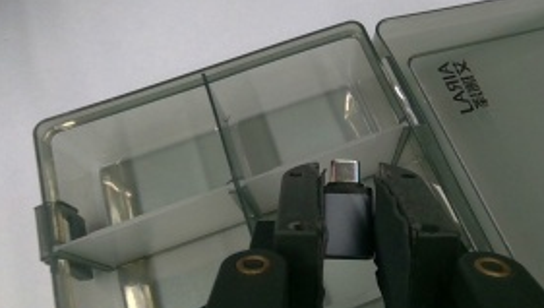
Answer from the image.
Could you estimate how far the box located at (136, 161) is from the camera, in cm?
Approx. 19.7 cm.
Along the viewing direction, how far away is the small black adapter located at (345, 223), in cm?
Approx. 8.8 cm.
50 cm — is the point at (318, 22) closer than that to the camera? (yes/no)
Yes.
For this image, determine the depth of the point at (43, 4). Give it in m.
Approx. 0.243 m.
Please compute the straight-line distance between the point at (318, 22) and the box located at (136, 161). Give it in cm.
Approx. 11.4 cm.
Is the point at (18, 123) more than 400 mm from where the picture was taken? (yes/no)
No.
